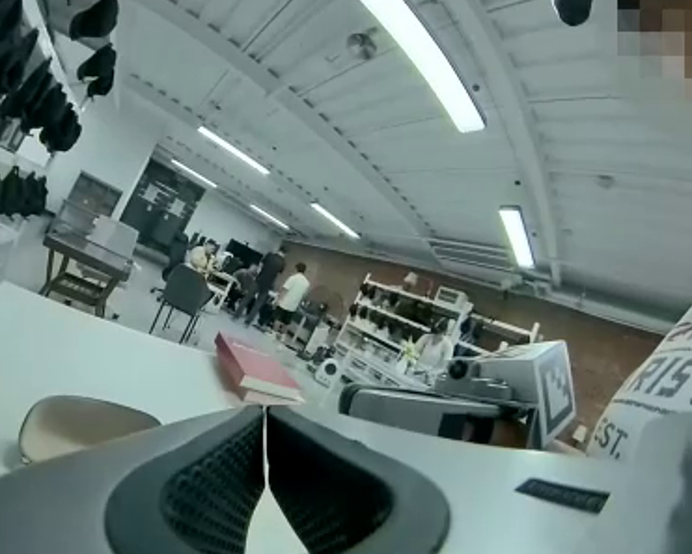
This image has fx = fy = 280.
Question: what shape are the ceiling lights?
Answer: They're long, narrow rectangles.

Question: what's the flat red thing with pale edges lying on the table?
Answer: It looks like a red hardcover book.

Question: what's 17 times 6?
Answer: 102

Question: At what distance from the camera does the point at x=288, y=325 appear?
Answer: About 4.6 m from the camera.

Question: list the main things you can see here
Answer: A red book, a white table, chairs, shelving, ceiling lights, a box with a black and white marker, and several people.

Question: The point at x=377, y=347 or the spot at x=81, y=426, which one's closer?
Answer: The spot at x=81, y=426 is nearer the lens.

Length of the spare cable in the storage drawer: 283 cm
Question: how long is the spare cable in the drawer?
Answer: 283 cm

